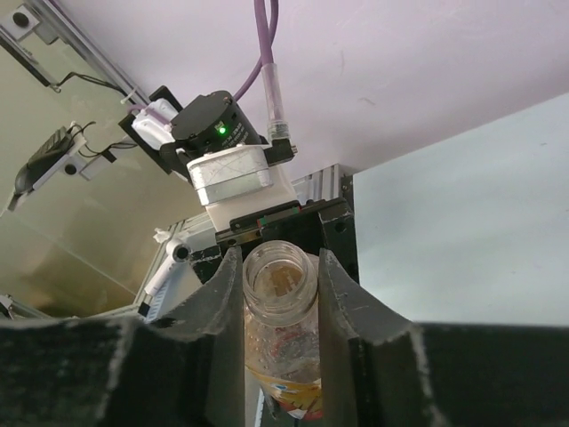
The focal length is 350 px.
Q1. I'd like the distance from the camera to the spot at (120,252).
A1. around 56 in

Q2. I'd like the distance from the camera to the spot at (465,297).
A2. around 18 in

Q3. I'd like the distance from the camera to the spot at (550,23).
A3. around 22 in

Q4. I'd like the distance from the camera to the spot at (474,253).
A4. around 19 in

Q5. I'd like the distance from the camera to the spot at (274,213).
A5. around 10 in

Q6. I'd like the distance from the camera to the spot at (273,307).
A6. around 5 in

